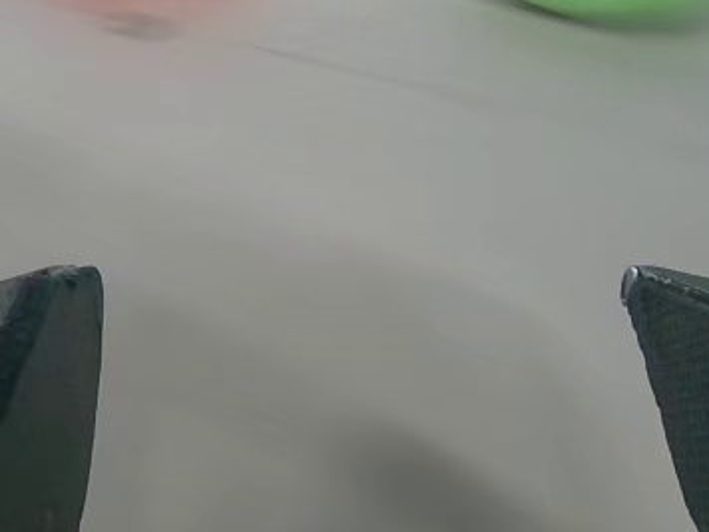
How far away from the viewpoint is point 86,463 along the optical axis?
87 millimetres

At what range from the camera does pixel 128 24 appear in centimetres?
30.0

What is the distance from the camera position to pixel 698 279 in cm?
9.6

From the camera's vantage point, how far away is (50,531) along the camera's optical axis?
7.2 cm

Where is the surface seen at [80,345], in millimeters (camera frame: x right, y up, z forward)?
(-31, -9, 86)

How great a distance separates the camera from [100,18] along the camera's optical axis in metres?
0.31

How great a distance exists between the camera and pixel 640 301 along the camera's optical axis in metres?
0.10

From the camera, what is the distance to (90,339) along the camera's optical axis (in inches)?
3.60

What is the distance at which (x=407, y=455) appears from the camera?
0.13m

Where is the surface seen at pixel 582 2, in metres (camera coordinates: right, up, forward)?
(0.086, 0.100, 0.297)

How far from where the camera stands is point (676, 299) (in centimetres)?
9.4
